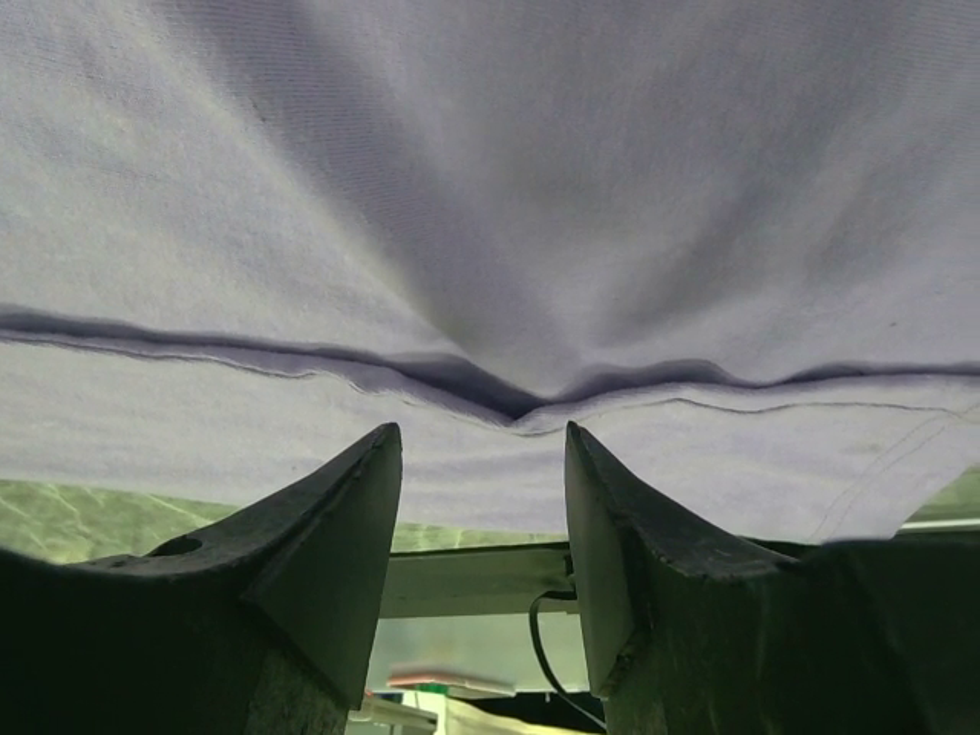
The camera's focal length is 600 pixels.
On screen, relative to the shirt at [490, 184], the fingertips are lower.
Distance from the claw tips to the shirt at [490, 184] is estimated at 0.06 m.
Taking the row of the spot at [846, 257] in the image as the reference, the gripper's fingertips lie below it.
